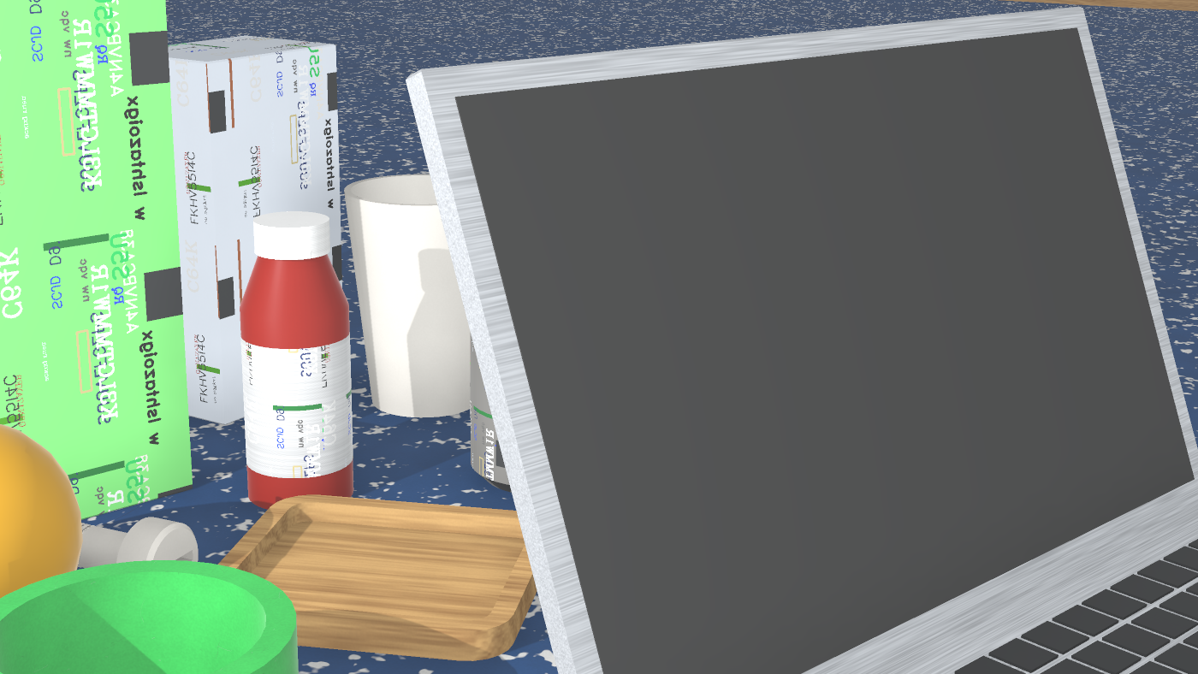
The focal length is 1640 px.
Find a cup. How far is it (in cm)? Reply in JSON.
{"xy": [408, 298], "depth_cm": 75.8}
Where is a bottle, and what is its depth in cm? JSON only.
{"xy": [295, 363], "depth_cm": 65.0}
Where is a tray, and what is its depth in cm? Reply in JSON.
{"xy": [394, 574], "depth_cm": 60.7}
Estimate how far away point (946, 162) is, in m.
0.59
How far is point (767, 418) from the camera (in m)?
0.51
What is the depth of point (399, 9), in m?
2.66
